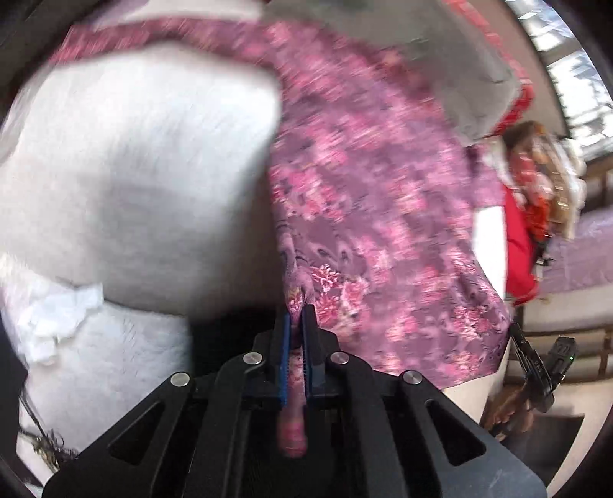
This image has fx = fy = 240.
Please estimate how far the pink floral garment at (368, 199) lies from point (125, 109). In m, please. Approx. 0.266 m.
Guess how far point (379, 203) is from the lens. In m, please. Approx. 0.237 m.
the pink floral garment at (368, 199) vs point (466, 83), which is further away Point (466, 83).
